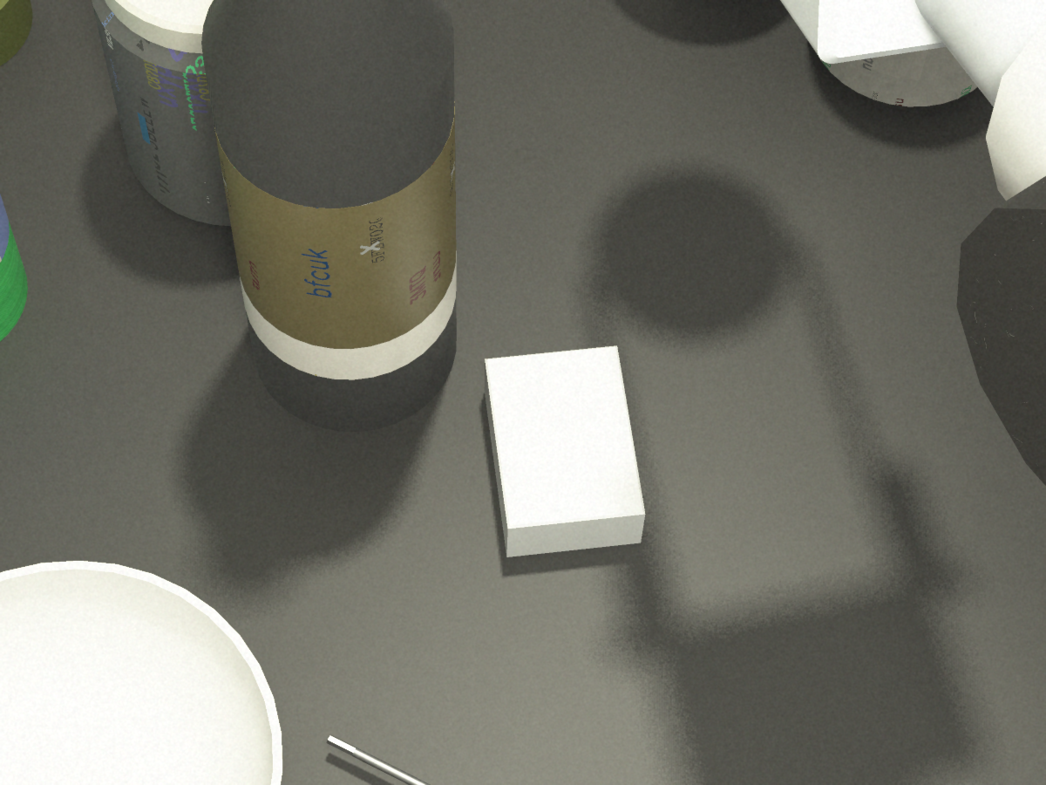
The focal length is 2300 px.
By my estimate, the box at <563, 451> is 80.9 centimeters from the camera.
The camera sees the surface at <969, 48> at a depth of 52.0 centimeters.
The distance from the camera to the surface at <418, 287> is 76.9 centimeters.
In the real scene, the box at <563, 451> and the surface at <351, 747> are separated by 12.7 centimeters, point to point.
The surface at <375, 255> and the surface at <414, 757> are 17.4 centimeters apart.
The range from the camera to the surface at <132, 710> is 78.2 centimeters.
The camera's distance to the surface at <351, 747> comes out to 77.2 centimeters.
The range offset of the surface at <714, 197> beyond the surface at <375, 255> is 15.5 centimeters.
